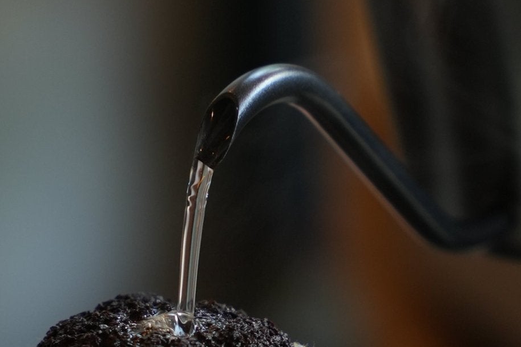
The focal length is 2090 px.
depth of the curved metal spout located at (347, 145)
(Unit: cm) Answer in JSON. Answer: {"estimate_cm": 48.9}
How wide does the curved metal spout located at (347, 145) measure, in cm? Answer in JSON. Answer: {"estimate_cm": 0.9}
